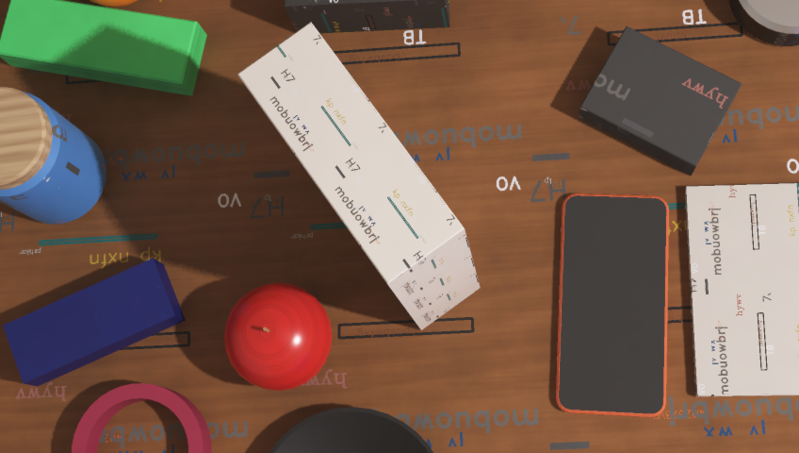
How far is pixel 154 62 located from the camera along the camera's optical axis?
0.928 m

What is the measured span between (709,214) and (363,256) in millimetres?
255

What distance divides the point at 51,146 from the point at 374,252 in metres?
0.285

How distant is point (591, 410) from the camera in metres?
0.865

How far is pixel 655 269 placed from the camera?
0.881 m

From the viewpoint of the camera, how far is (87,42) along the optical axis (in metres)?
0.937

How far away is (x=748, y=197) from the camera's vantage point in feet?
2.896

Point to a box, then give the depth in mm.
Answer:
(659, 100), 884 mm

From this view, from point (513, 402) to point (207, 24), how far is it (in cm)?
37.9

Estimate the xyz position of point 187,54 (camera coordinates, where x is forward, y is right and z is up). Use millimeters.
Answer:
(927, -161, 131)

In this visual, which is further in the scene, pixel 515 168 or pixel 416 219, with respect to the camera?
pixel 515 168

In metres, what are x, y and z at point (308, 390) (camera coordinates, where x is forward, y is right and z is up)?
(0.898, -0.067, -0.120)

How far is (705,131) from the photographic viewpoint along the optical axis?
87.6 cm

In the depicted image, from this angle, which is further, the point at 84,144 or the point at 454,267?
the point at 84,144

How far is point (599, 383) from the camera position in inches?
34.19

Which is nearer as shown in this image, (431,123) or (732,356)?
(732,356)

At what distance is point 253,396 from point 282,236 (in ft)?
0.399

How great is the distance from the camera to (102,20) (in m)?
0.940

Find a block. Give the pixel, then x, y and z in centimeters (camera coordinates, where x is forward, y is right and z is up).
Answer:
(104,44), at (93.5, -22.6, 13.9)
